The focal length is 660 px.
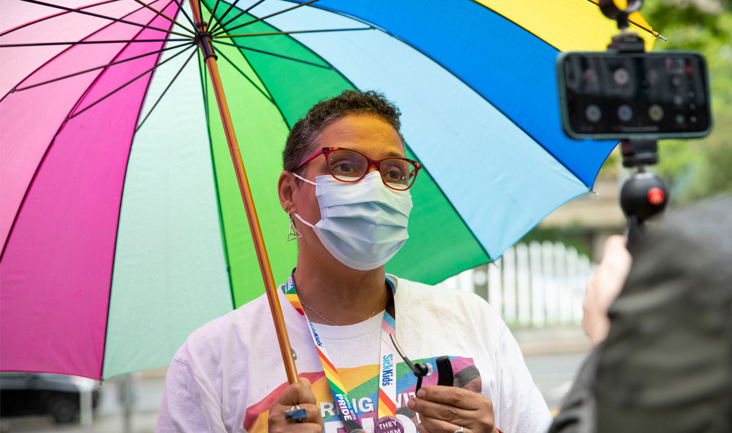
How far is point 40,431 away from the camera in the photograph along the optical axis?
37.9ft

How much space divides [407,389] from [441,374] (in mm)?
256

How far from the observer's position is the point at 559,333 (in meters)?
16.5

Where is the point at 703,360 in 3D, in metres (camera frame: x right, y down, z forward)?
(0.45, 0.19, 0.88)

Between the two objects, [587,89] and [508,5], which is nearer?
[587,89]

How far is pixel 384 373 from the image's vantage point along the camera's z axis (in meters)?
2.28

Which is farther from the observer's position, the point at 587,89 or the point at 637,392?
the point at 587,89

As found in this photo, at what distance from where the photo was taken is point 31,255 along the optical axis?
2783mm

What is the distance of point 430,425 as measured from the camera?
6.59 ft

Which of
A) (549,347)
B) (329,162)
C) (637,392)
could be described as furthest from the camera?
(549,347)

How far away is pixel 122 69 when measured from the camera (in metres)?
2.78

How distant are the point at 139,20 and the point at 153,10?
0.89 ft

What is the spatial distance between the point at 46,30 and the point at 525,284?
1505 centimetres

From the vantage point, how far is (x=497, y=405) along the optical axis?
7.73ft

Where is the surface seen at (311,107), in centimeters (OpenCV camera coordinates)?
(-23, -46, 280)

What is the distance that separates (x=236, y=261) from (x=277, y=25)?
1.06m

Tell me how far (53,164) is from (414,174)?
4.92 feet

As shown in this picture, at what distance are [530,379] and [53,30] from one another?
227cm

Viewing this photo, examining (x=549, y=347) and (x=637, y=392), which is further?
(x=549, y=347)

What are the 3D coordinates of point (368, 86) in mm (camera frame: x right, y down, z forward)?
(12, -571, 2912)

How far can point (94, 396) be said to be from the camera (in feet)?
41.3

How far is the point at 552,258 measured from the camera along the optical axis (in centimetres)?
1688

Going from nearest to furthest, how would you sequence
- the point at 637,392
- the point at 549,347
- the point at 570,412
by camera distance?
1. the point at 637,392
2. the point at 570,412
3. the point at 549,347
